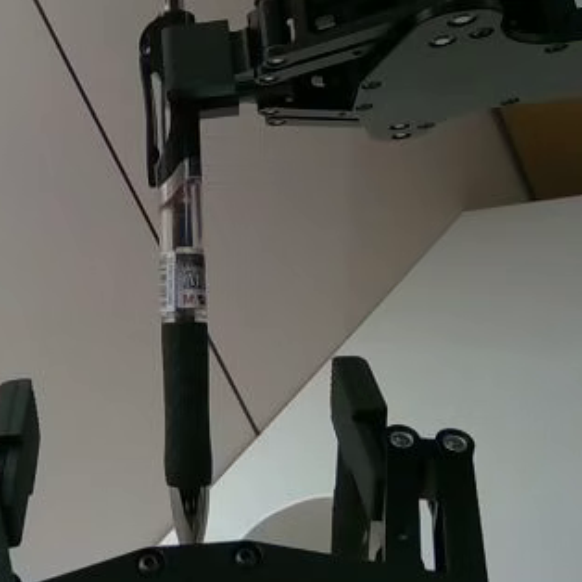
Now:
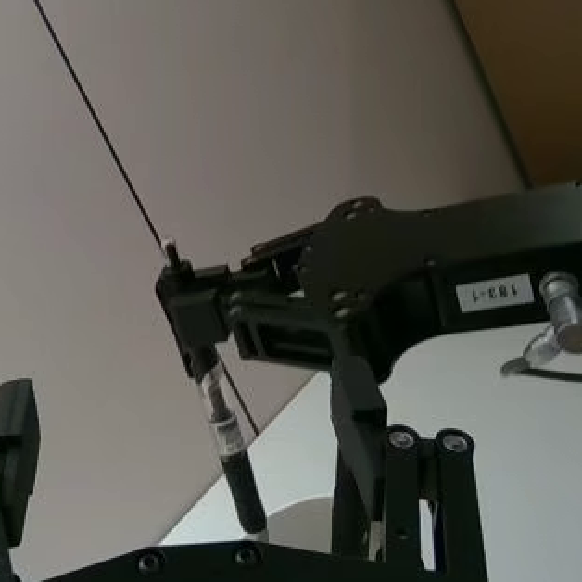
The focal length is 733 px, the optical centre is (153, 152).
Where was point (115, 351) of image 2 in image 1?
[114, 350]
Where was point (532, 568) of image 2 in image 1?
[530, 566]
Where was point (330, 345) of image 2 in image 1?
moved
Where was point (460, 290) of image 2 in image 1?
moved
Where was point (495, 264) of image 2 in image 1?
moved
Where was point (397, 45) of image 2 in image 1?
hidden
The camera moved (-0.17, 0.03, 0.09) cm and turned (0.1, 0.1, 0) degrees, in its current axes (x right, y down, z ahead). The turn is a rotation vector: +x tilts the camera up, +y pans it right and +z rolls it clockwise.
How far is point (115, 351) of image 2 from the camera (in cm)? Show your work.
Match in image 1: (114, 350)
Lens distortion: small
Corrected for the turn = (114, 350) rotated by (-0.1, -0.1, 0) degrees = (113, 351)
Disparity in x = 113 - 115 = -2 px, too small to triangulate
Estimated depth: about 56.8 cm
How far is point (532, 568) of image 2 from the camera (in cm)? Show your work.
Match in image 1: (530, 566)
Lens distortion: too large to triangulate
Estimated depth: about 38.4 cm
